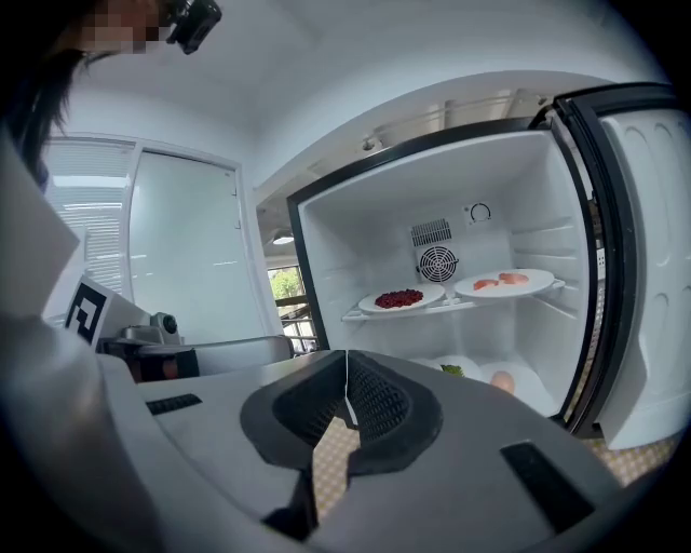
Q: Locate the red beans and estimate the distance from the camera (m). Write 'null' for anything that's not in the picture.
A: <400, 299>, 0.266 m
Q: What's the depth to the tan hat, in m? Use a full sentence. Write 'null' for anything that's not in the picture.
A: null
